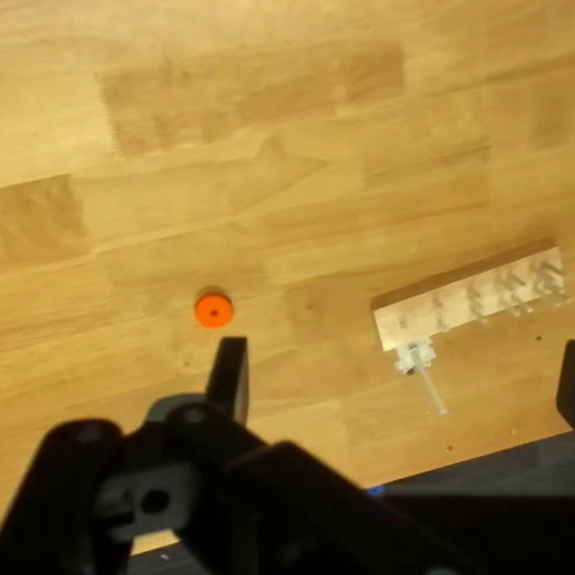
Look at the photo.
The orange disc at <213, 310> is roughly 4 cm across.
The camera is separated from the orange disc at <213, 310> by 58 cm.
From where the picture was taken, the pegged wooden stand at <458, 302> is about 64 cm away.
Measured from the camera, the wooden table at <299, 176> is 56 cm away.
